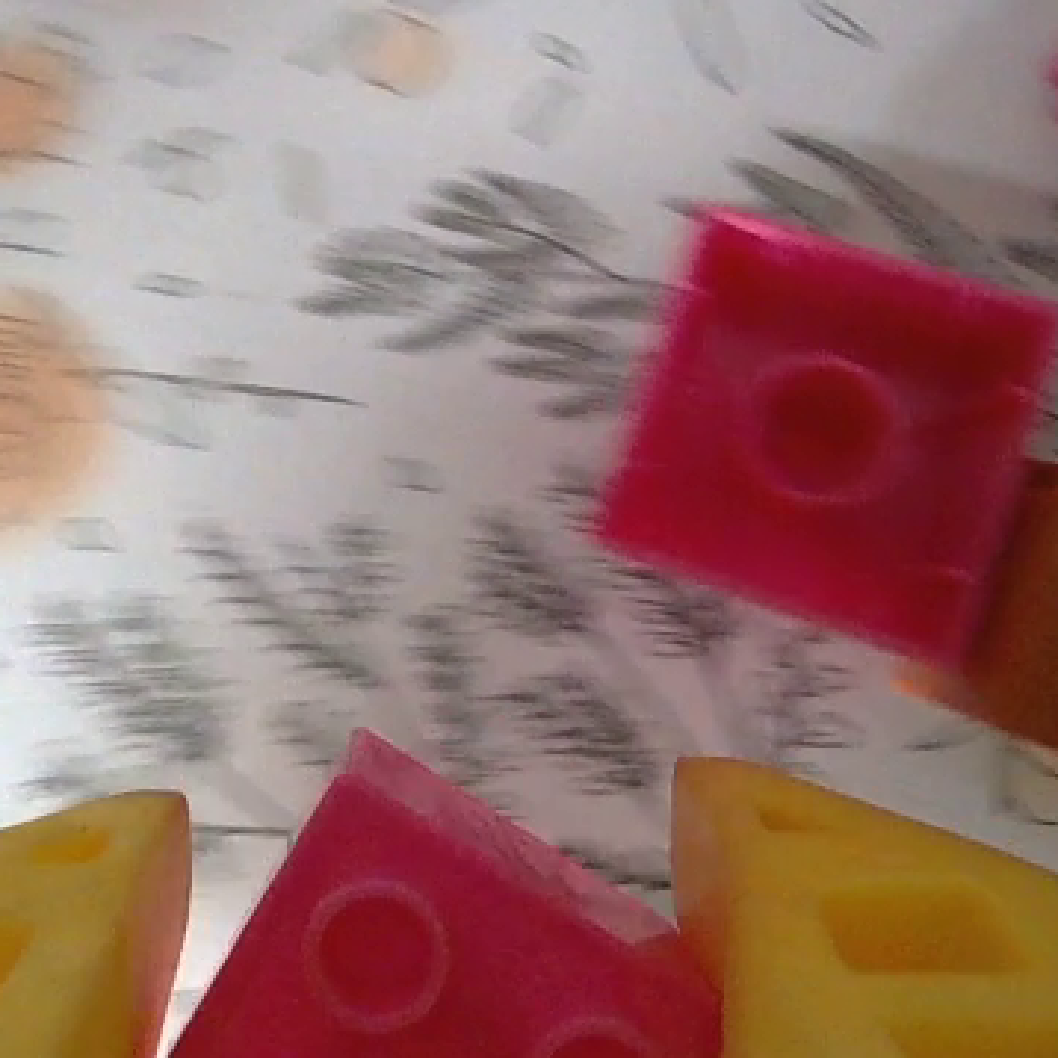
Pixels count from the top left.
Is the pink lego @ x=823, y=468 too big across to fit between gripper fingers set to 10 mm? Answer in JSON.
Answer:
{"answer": true}
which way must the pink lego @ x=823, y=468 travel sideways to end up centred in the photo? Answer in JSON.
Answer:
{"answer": "left"}
